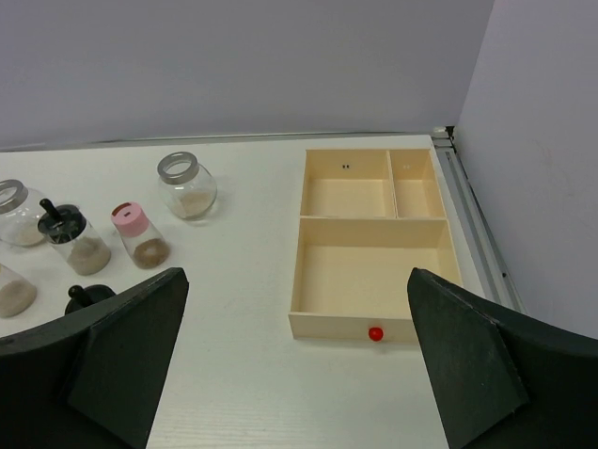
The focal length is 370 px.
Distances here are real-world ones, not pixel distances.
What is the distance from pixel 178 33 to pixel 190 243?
1.304 feet

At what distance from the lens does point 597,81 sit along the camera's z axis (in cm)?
41.4

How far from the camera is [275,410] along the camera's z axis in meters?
0.46

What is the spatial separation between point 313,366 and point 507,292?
32.9 cm

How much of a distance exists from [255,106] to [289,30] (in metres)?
0.18

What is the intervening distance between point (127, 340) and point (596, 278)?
50.3 centimetres

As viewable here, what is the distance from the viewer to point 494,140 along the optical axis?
2.144 ft

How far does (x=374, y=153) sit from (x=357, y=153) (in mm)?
30

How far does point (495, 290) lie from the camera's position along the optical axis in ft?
1.88

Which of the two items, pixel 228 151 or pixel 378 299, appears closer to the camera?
pixel 378 299

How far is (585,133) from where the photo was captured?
1.423 ft

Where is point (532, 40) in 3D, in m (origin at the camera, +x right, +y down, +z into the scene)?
(0.337, -0.266, 0.530)

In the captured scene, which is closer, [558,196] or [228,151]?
[558,196]

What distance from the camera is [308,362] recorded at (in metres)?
0.50

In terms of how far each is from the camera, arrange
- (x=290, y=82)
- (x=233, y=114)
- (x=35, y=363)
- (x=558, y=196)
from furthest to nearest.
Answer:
(x=233, y=114) → (x=290, y=82) → (x=558, y=196) → (x=35, y=363)

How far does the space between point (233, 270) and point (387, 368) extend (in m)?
0.28

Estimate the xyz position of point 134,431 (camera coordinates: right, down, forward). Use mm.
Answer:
(-47, 59, 104)

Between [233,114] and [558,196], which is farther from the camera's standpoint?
[233,114]

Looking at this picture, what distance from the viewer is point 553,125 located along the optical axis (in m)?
0.49

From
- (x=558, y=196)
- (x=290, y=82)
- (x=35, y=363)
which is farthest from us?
(x=290, y=82)

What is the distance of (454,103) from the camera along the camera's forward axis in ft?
2.57

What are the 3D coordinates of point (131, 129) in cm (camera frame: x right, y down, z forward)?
(-39.6, -22.4, 86.4)

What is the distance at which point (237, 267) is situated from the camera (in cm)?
60.4
